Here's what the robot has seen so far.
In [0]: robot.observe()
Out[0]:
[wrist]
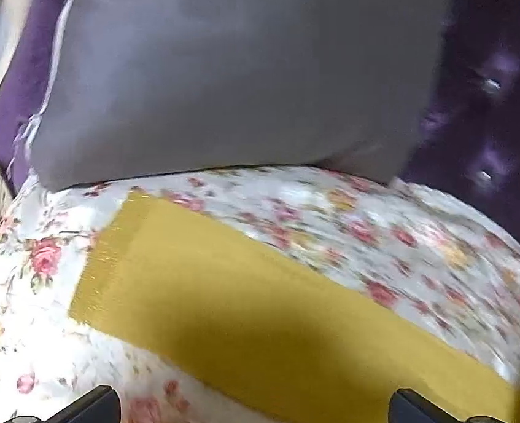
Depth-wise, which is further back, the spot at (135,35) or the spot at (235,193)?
The spot at (235,193) is the more distant one.
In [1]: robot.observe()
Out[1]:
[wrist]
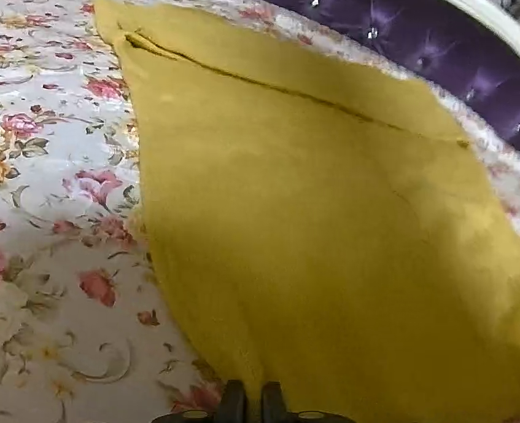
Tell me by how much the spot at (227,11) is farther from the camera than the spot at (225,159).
That's about 28.3 cm.
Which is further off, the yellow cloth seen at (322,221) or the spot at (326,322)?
The farther one is the yellow cloth seen at (322,221).
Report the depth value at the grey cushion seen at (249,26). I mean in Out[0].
29.4 cm from the camera.
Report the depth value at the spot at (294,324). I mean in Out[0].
The spot at (294,324) sits about 23.6 cm away.
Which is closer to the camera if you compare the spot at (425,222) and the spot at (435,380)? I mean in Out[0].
The spot at (435,380).
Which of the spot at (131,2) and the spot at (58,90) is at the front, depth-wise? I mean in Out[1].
The spot at (58,90) is closer.
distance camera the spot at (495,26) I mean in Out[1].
The spot at (495,26) sits about 61.2 cm away.
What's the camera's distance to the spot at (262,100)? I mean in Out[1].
About 35.2 cm.
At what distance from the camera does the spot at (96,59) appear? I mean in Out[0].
25.8 cm.
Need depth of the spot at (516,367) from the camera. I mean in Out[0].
I'd say 29.1 cm.
